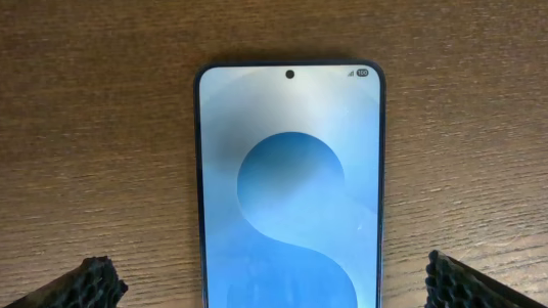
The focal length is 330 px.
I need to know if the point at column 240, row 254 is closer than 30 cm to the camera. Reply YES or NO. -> YES.
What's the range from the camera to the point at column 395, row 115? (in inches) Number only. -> 5.7
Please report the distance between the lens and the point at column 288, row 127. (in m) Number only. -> 0.134
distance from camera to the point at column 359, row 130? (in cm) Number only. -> 13.4
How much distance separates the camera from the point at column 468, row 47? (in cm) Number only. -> 14.2
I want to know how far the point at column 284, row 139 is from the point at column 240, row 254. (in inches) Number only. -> 2.0
